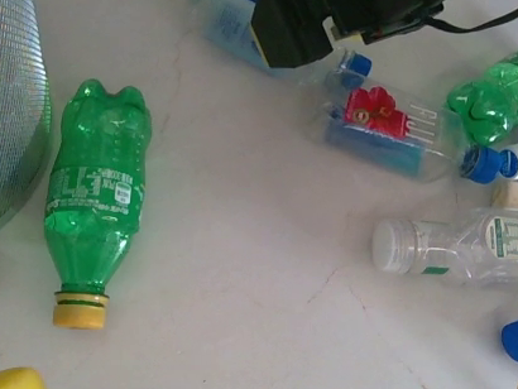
- Starting above the white cap seen at x=393, y=246, does the gripper need to move right in the image to reach the green bottle seen at x=95, y=196?
- No
- If the arm is centered on the green bottle seen at x=95, y=196 and needs to be centered on the fiji bottle seen at x=385, y=126, does it move left or right in the camera view?
- Right
- If air were blown at the fiji bottle seen at x=385, y=126 from the photo's middle outward, which way would the fiji bottle seen at x=385, y=126 be pushed, left or right?
- Right
